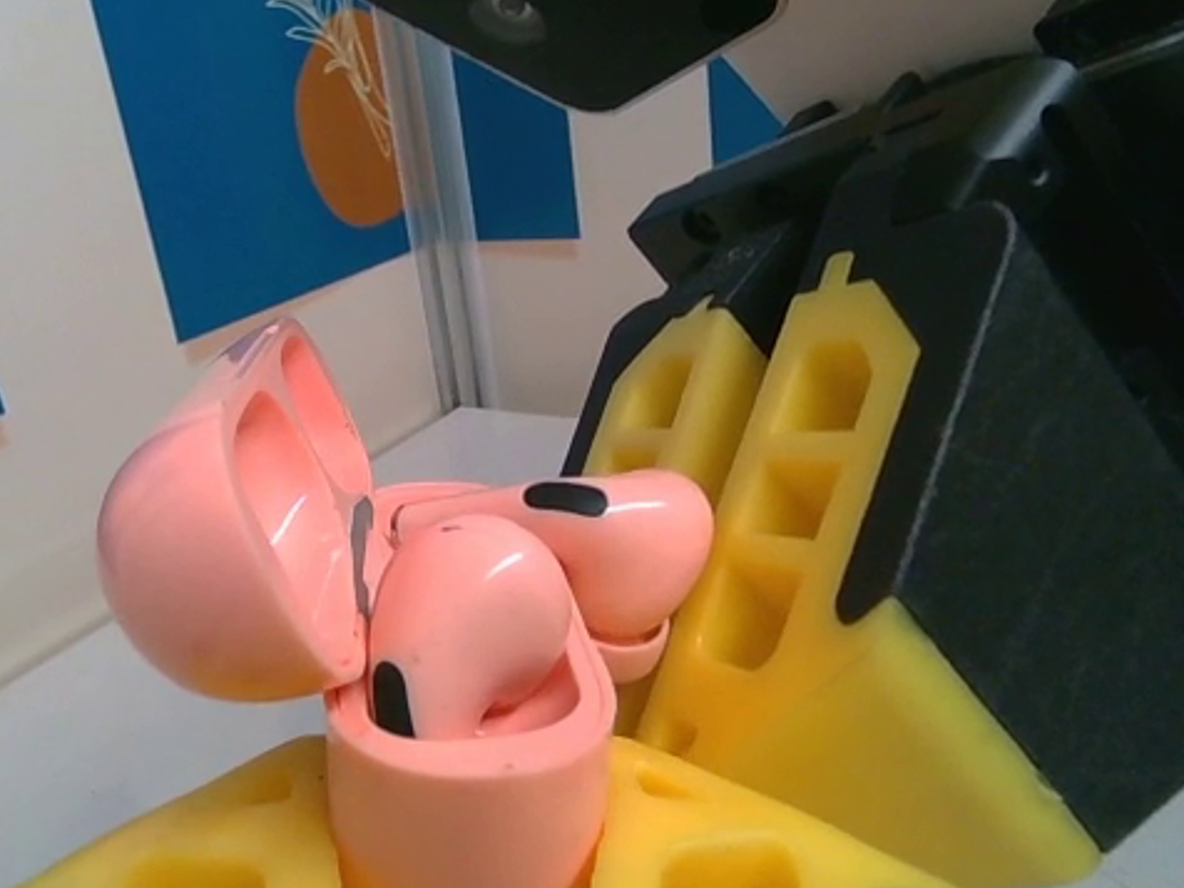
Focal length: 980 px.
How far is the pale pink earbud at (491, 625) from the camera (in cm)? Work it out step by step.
Actual size ≈ 1.5 cm
Edges: (369, 625), (570, 625)
Apparent size = 570 - 369 = 201 px
Depth = focal length * actual size / apparent size = 980 * 1.5 / 201 = 7.3 cm
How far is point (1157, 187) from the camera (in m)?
0.096
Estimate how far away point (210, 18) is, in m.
0.628
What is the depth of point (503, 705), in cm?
7.2
